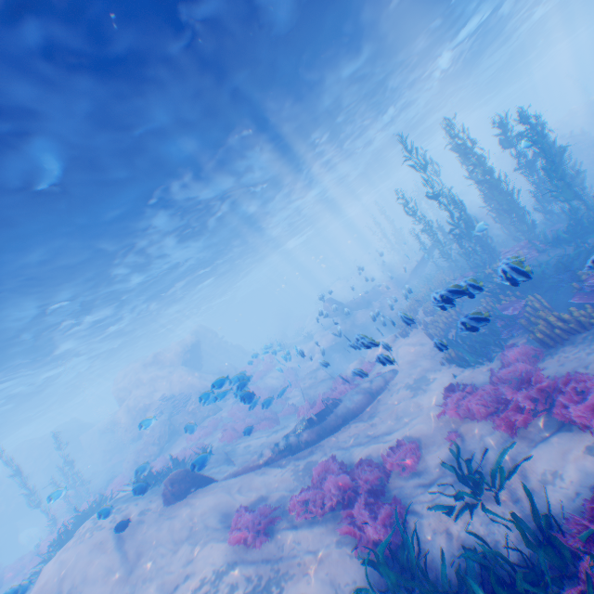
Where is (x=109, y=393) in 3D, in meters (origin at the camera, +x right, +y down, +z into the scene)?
(-47.70, 24.74, 75.75)

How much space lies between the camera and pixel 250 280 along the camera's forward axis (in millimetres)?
56438

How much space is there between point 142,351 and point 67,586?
1728 inches

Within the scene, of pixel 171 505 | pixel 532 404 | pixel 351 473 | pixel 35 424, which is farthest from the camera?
pixel 35 424

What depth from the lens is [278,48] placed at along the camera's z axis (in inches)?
403

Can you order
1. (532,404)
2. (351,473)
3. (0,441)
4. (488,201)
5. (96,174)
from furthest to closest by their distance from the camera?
(0,441) → (488,201) → (96,174) → (351,473) → (532,404)

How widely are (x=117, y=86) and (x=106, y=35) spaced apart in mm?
1298

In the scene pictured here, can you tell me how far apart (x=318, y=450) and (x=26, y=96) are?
13127mm

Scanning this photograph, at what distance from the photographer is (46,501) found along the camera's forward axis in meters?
32.9

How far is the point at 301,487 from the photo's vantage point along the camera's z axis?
29.0 feet

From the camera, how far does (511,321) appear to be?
10164mm

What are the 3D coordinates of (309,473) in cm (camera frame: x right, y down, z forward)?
(42, 589, 989)

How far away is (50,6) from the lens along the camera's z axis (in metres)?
5.68

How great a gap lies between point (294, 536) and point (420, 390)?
20.7 feet

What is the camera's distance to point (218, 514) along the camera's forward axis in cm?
944

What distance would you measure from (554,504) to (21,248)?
16.4 m

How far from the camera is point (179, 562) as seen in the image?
8414 mm

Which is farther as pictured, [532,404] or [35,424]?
[35,424]

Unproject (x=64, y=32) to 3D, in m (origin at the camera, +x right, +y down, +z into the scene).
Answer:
(-4.82, -5.49, 6.15)

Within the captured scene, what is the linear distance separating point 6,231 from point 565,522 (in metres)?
15.4

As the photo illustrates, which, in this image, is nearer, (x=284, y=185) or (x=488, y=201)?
(x=488, y=201)

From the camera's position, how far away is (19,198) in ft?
29.3

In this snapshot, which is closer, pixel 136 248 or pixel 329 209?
pixel 136 248
